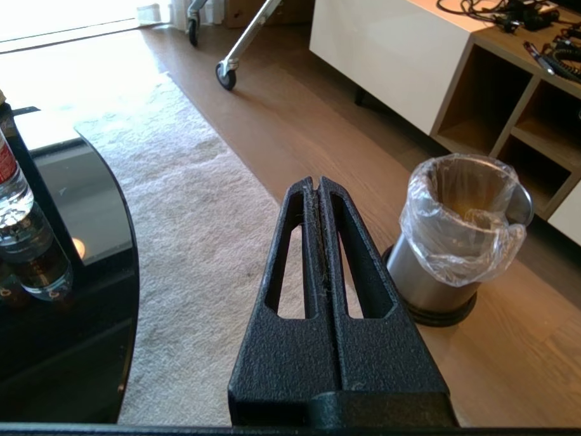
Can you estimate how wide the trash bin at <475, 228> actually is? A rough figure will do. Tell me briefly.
Something like 19 cm.
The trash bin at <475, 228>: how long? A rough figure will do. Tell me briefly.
I'd put the trash bin at <475, 228> at 36 cm.
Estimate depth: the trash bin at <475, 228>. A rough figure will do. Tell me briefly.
67 cm or so.
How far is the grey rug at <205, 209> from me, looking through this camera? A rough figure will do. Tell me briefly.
Roughly 107 cm.
